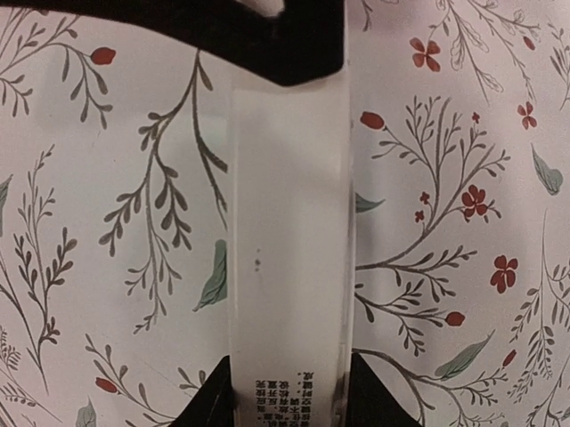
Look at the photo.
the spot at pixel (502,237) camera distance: 4 inches
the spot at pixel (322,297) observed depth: 3 inches
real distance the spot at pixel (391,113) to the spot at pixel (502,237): 3 inches
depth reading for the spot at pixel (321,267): 3 inches
